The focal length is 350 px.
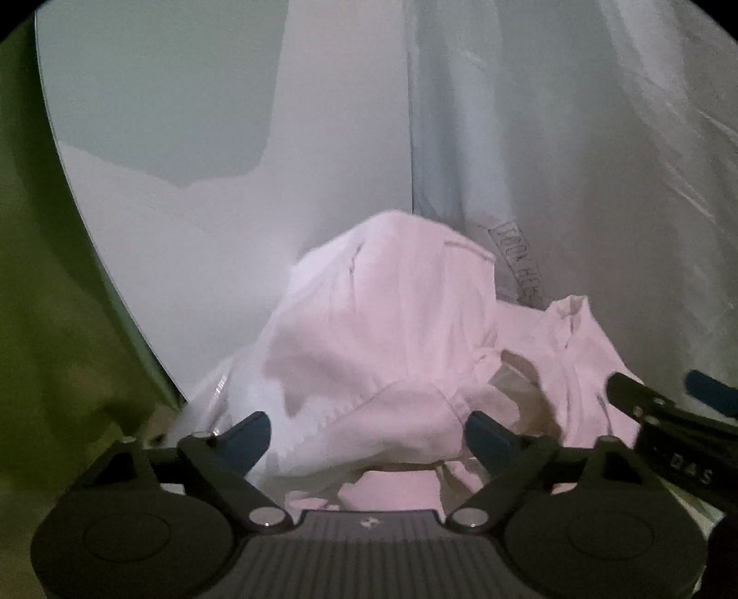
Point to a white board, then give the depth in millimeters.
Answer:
(184, 184), 224 millimeters

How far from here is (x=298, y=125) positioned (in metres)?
0.27

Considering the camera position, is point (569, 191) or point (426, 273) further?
point (569, 191)

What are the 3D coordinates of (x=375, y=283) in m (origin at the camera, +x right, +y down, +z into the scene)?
(0.002, -0.025, 0.203)

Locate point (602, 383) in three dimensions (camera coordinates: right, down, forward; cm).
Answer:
(14.5, 3.6, 17.7)

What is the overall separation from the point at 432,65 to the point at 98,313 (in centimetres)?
42.3

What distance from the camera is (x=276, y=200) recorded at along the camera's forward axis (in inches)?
11.56

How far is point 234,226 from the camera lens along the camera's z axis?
0.28 metres

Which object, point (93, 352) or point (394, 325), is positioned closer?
point (394, 325)

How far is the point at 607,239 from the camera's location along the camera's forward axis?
25.2 cm

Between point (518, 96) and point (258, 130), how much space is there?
238mm

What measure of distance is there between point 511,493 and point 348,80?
0.36 meters

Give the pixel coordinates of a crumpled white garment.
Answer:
(396,332)

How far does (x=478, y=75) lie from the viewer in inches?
10.13

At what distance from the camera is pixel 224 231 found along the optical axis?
27.0 centimetres

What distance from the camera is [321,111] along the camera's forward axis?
0.28 m

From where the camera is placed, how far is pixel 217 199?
251mm

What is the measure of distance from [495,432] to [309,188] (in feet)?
0.94

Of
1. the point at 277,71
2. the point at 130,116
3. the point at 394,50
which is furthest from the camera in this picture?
the point at 394,50
